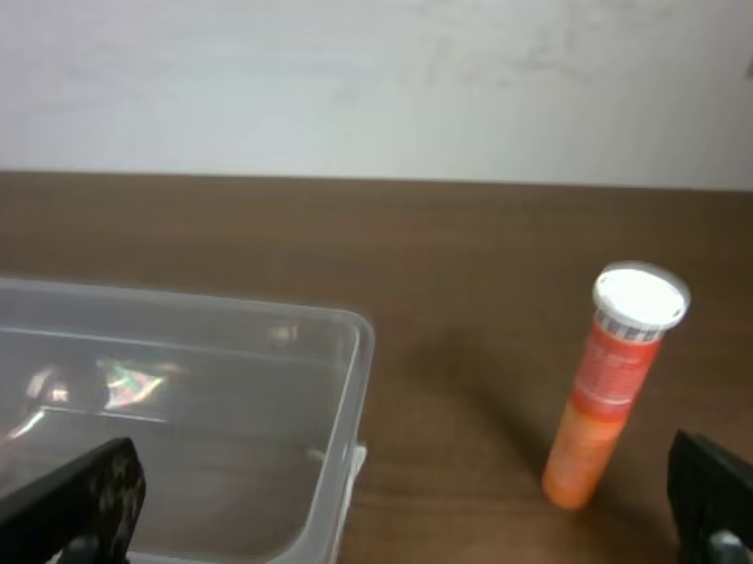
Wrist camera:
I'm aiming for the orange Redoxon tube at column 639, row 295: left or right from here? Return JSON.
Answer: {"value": "right"}
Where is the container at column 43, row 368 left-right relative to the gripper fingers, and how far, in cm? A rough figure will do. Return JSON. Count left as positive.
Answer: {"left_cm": 21}
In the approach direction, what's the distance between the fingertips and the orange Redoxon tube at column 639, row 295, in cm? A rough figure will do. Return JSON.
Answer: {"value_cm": 11}
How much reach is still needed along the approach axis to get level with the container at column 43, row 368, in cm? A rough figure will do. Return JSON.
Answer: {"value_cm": 18}
